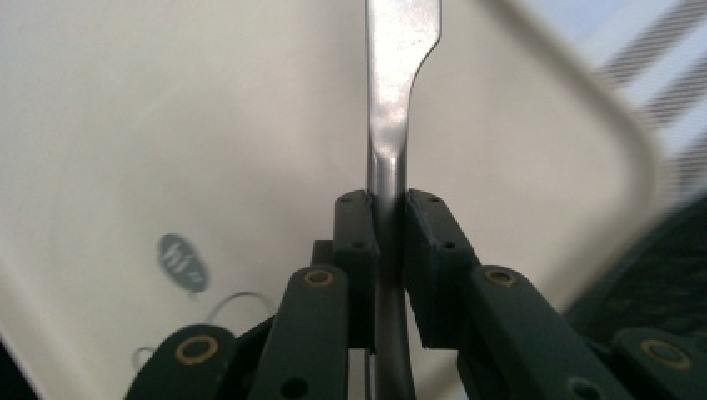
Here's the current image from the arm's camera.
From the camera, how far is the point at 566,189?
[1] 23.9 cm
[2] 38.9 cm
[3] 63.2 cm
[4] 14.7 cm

[4]

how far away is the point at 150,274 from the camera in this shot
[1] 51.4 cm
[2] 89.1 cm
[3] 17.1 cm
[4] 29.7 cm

[3]

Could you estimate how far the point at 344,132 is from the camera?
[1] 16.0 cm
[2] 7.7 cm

[1]

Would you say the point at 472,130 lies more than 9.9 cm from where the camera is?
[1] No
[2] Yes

[2]

